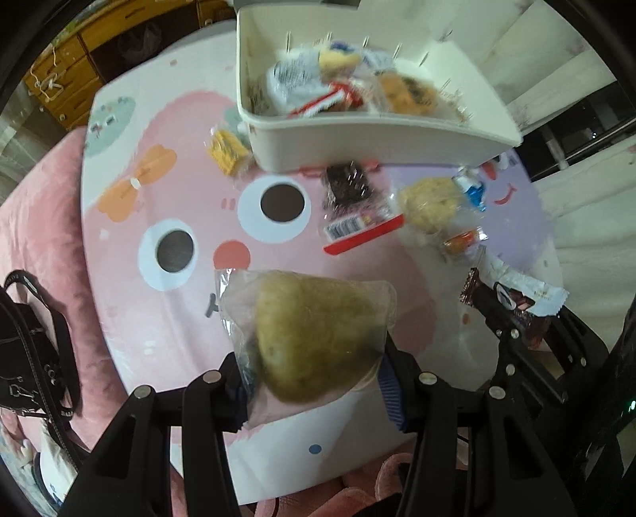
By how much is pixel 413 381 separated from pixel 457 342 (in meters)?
0.199

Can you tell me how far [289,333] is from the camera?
0.275 feet

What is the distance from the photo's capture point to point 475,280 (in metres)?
0.158

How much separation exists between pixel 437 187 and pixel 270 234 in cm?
16.9

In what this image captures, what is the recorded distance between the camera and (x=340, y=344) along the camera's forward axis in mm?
91

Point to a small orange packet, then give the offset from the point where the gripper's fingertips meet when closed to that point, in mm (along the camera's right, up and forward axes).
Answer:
[461, 241], offset (153, 65, 95)

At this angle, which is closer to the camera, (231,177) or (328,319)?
(328,319)

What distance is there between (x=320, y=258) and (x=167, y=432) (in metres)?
0.183

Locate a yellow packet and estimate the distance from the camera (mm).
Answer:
(229, 151), 196 mm

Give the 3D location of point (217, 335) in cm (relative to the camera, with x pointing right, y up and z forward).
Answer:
(-8.7, -5.8, 19.8)

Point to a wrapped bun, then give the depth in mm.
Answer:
[314, 334], 87 mm

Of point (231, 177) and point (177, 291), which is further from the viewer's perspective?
point (231, 177)

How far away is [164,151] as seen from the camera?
8.32 inches

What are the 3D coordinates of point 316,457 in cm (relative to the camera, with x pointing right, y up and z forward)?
(0.0, -18.9, 19.4)

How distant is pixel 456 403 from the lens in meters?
0.061

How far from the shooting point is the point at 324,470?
0.633 ft

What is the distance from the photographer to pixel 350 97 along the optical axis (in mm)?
219

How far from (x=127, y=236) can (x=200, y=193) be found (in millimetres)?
92

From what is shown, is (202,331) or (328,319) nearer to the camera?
(328,319)

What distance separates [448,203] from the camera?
215 millimetres
